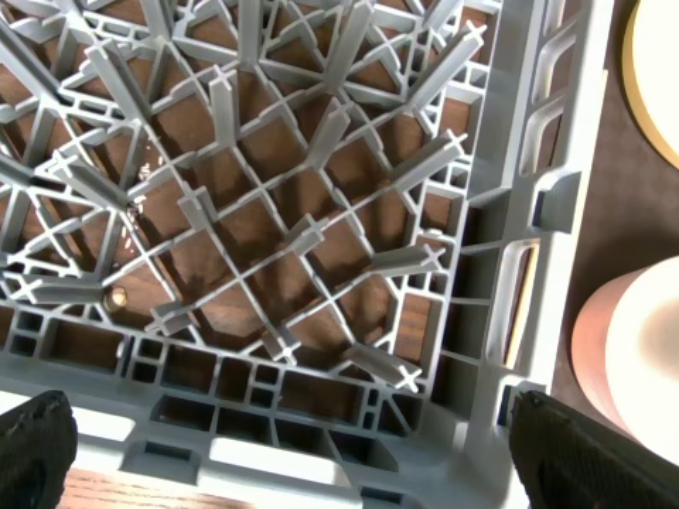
[INFO] the bowl at 668,355 L/R: right
[INFO] the bowl at 668,355 depth: 0.224 m
